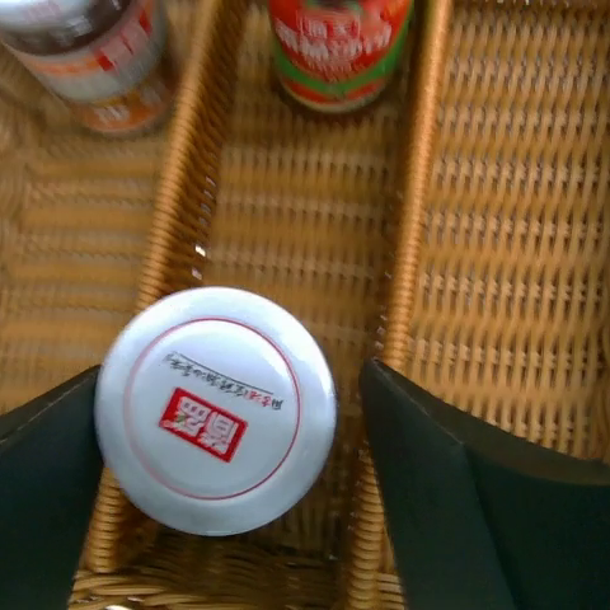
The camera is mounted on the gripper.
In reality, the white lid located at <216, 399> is 58 mm wide.
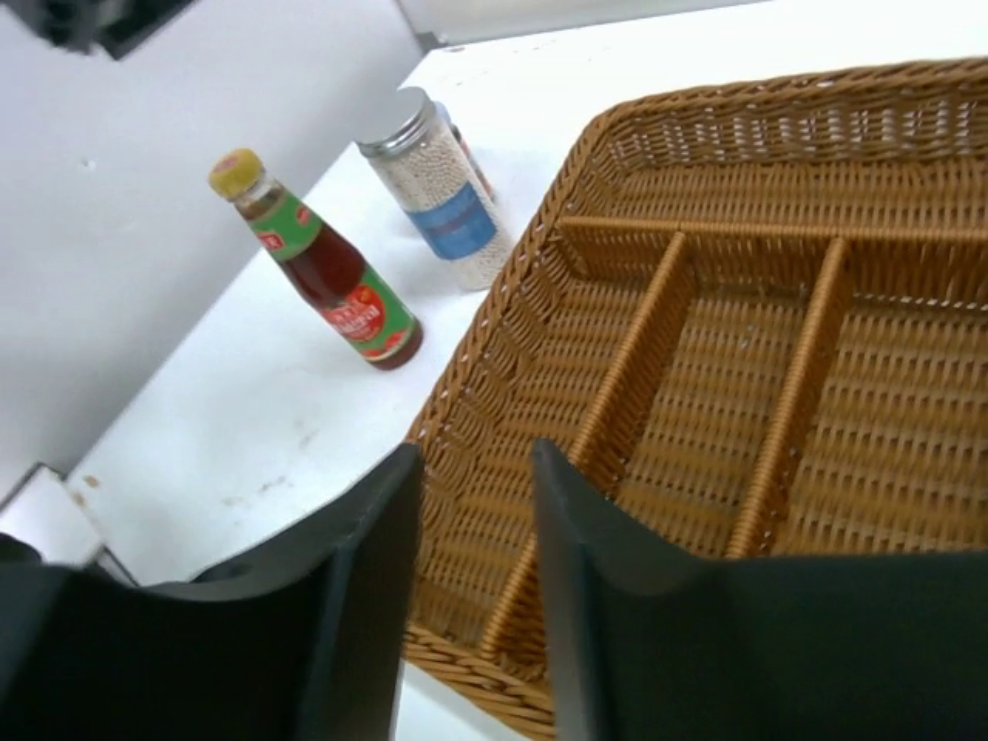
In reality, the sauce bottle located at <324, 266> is 45 mm wide.
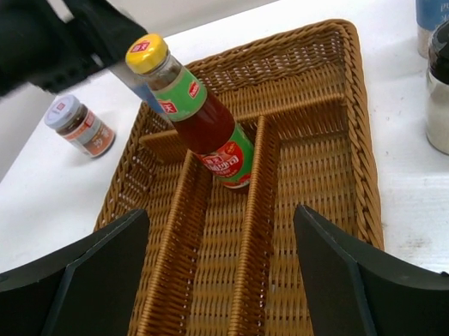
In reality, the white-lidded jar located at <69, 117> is 58 mm wide.
